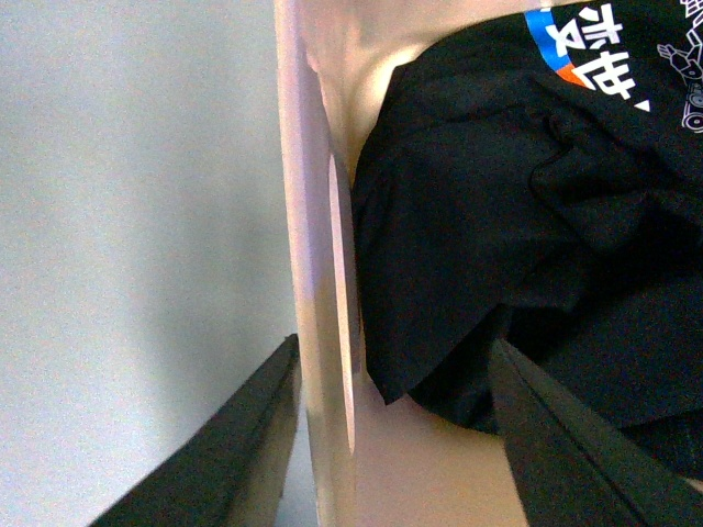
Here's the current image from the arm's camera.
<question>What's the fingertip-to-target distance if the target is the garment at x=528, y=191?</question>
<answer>About 16.4 cm.</answer>
